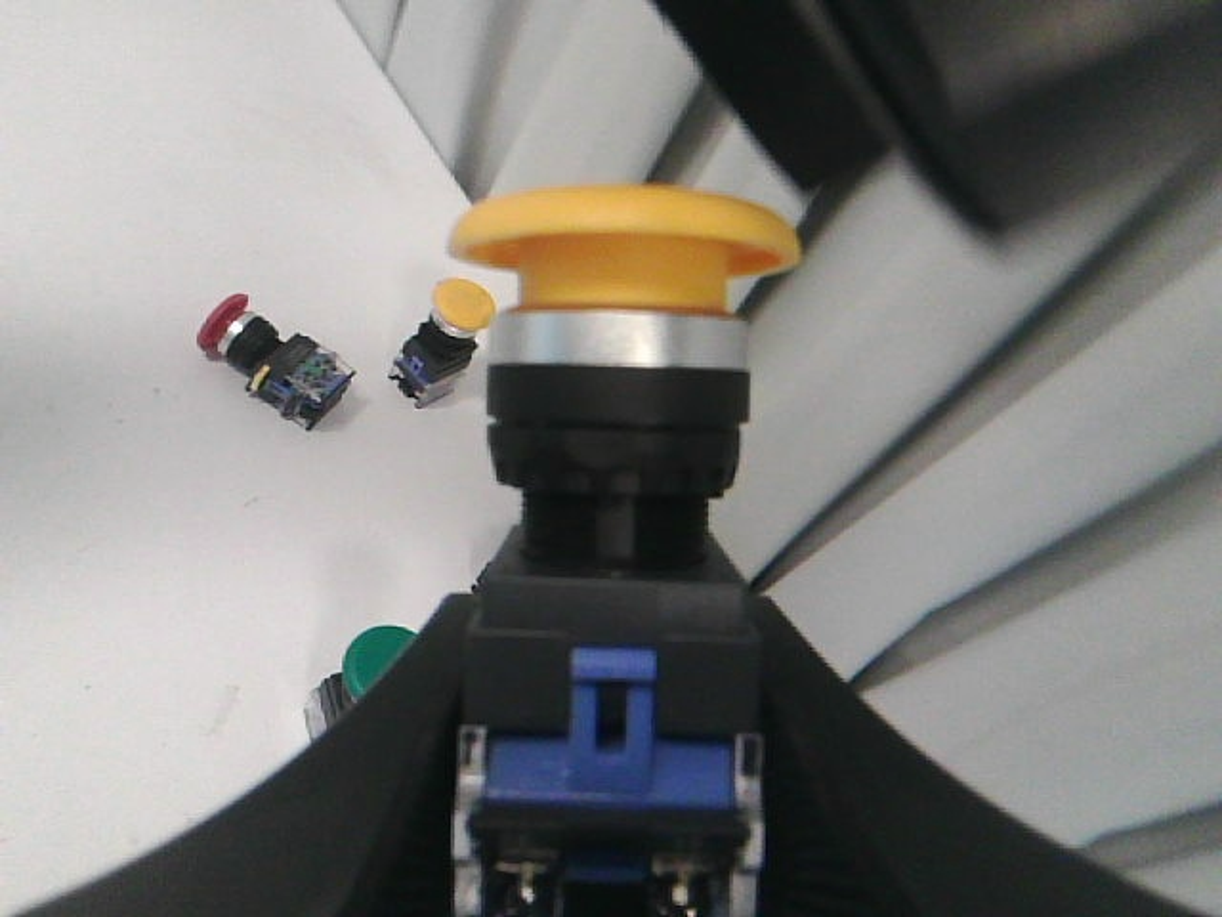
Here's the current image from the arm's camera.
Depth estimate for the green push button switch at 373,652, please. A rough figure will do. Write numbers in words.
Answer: Thirty-nine centimetres
